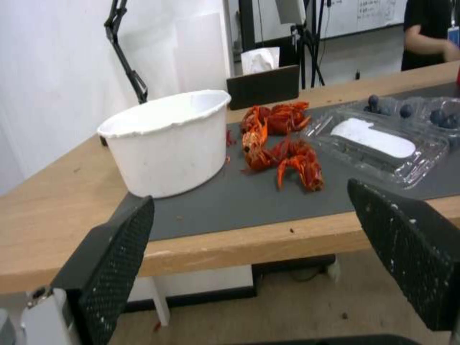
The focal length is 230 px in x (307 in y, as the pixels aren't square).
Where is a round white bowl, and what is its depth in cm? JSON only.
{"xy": [167, 141], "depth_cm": 32.7}
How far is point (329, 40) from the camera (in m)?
2.54
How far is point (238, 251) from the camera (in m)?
0.26
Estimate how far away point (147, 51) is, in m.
0.82
